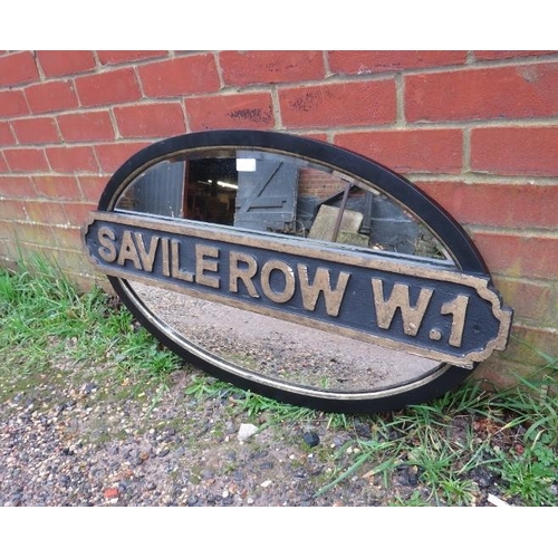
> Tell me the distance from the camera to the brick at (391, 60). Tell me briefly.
Approximately 87.0 centimeters.
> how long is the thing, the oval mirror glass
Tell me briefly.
About 64.6 centimeters, I think.
